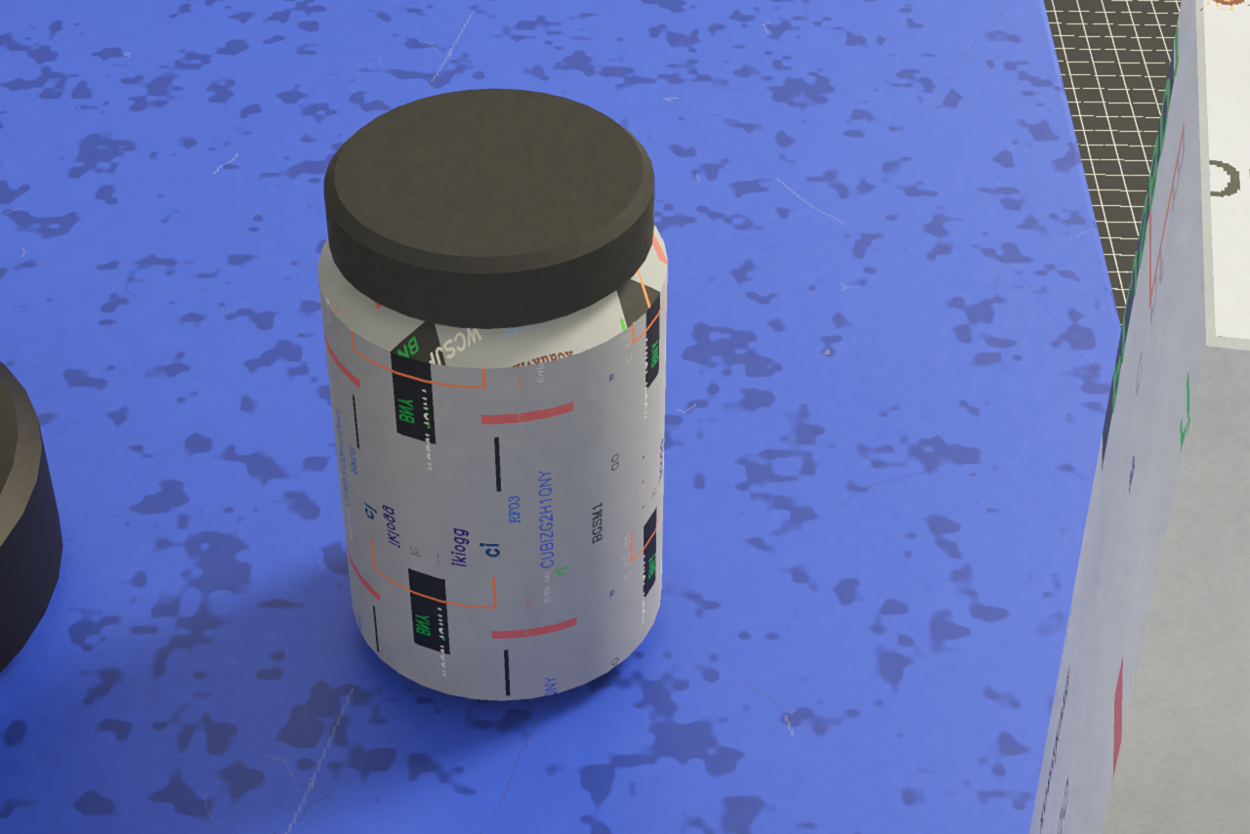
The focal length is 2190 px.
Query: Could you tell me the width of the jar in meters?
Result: 0.061
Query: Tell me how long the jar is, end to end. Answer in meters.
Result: 0.117
